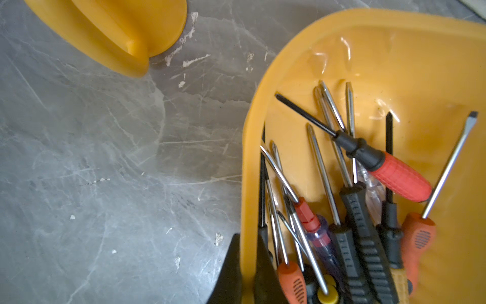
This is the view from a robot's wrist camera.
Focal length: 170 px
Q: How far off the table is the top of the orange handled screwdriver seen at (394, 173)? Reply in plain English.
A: The top of the orange handled screwdriver seen at (394, 173) is 5.1 cm above the table.
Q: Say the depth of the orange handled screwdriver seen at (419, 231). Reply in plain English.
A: The z-distance from the camera to the orange handled screwdriver seen at (419, 231) is 12.8 cm.
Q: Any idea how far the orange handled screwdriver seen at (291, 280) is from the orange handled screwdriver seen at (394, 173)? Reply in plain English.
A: The direct distance between the orange handled screwdriver seen at (291, 280) and the orange handled screwdriver seen at (394, 173) works out to 10.1 cm.
